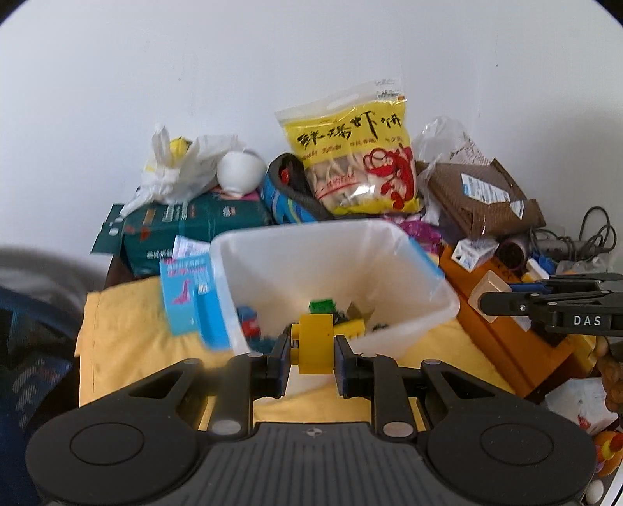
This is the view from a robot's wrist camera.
Give the depth of the yellow brick near (313, 343) relative to the camera. In cm, please. Reply in plain English.
14.5 centimetres.
Guess how far point (505, 118) is from the lens. In cm, please. Reply in plain English.
Roughly 58.3 centimetres.
Distance of point (390, 310) from camera < 70 centimetres? Yes or no?
yes
